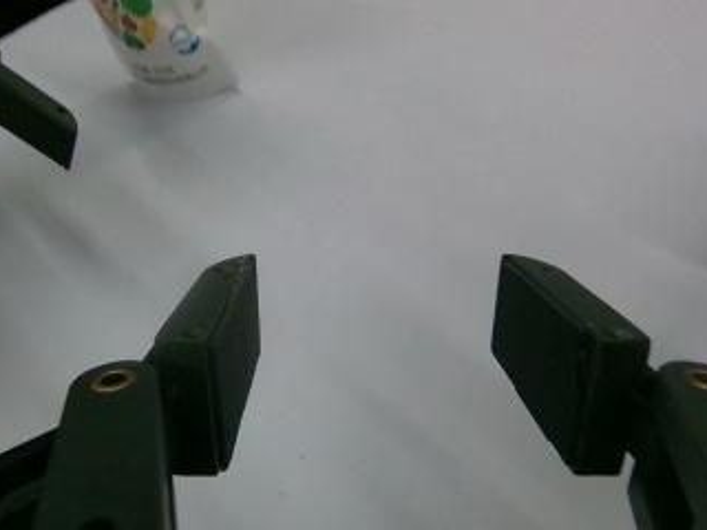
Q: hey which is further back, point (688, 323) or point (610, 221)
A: Point (610, 221).
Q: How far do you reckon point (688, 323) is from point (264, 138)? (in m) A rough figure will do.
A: Approx. 0.22 metres.
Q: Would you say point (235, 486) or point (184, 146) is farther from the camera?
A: Point (184, 146).
